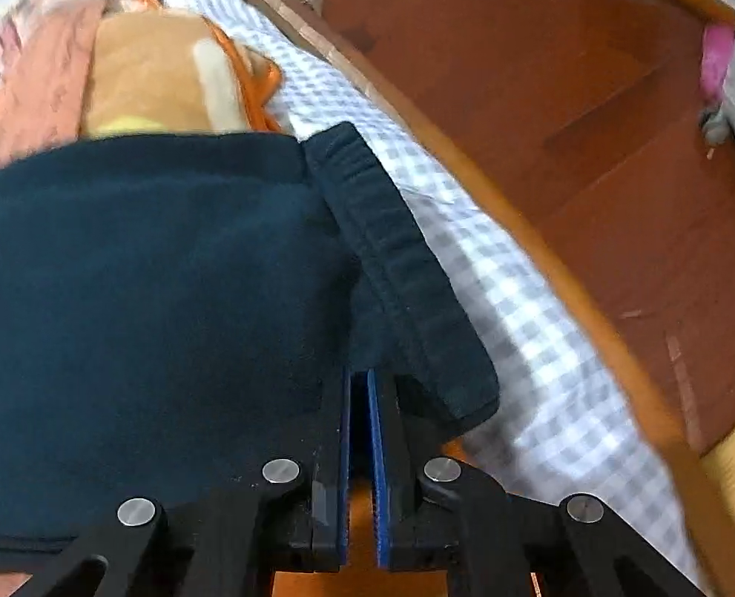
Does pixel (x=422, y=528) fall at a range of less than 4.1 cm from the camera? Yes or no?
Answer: no
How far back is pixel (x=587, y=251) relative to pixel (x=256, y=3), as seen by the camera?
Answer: 14.6 cm
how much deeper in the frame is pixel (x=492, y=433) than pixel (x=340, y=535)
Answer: 10.4 cm
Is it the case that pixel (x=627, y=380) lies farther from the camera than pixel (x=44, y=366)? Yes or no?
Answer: yes
